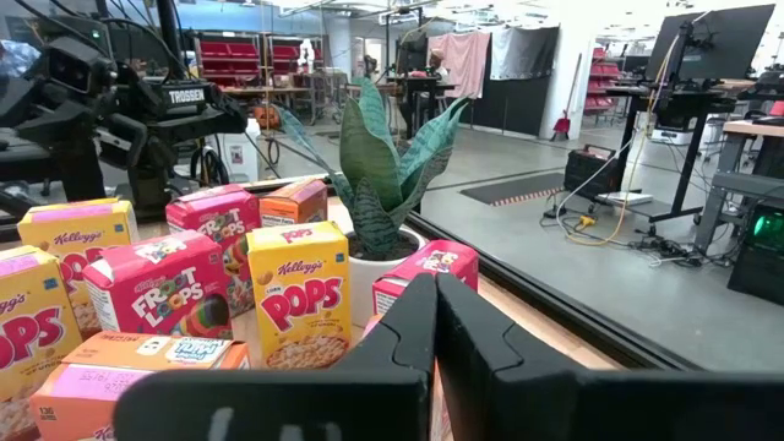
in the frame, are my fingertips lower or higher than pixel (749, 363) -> Higher
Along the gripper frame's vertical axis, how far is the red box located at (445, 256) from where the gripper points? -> 5.9 centimeters down
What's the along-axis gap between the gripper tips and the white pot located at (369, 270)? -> 24.0 centimeters
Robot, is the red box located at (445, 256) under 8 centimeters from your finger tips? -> No
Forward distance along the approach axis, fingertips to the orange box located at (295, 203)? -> 28.3 centimeters
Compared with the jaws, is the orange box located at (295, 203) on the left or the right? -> Left
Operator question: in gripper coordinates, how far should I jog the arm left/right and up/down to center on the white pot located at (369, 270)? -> 3.7 centimeters left, then 11.7 centimeters down
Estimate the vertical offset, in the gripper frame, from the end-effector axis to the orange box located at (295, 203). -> 6.5 centimeters down
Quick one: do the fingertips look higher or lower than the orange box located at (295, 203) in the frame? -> Lower
